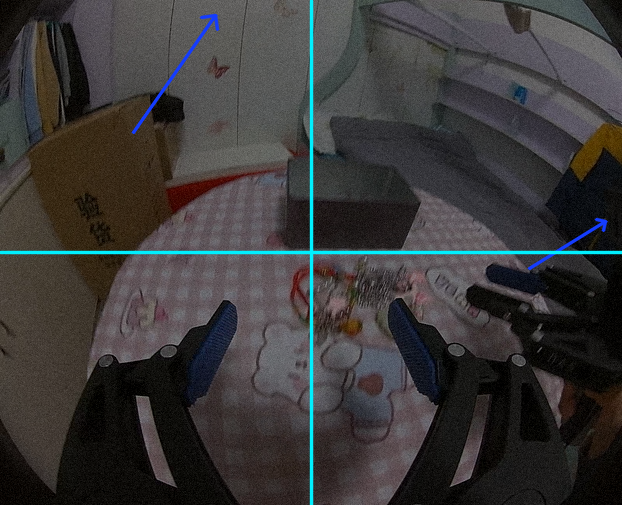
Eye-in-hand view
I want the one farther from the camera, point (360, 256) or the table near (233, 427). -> point (360, 256)
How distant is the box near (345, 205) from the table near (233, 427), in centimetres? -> approximately 21.1 cm
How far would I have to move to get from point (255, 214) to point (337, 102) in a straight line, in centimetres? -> approximately 133.9 cm
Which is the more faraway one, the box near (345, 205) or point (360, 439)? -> the box near (345, 205)
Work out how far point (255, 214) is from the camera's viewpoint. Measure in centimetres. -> approximately 29.9 cm
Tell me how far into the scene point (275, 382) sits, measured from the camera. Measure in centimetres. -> approximately 15.3 cm
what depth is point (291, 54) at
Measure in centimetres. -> approximately 103.9 cm
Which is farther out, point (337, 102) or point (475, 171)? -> point (337, 102)
